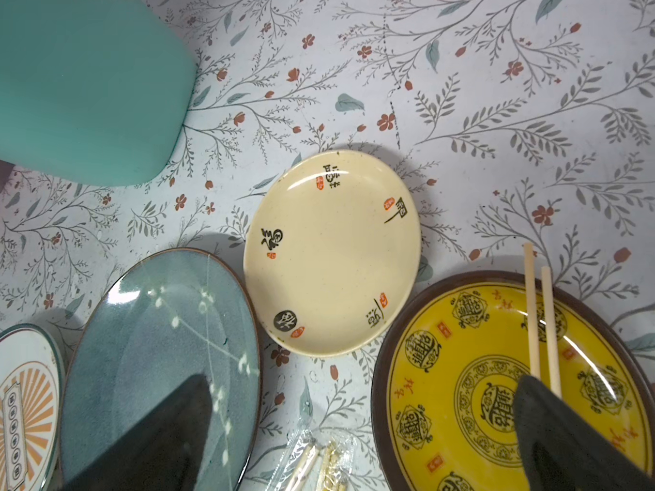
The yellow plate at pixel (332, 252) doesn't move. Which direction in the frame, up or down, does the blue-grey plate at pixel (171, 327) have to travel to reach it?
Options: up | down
up

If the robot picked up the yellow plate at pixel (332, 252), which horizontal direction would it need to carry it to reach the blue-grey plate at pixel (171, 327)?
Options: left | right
left

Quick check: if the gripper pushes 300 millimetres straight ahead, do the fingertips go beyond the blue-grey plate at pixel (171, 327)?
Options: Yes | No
Yes

